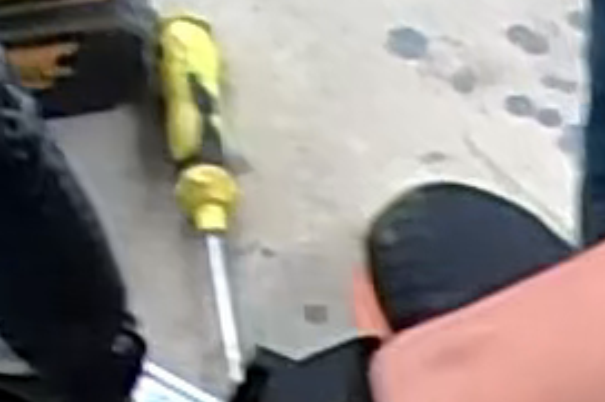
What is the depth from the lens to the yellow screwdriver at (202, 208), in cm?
71.5
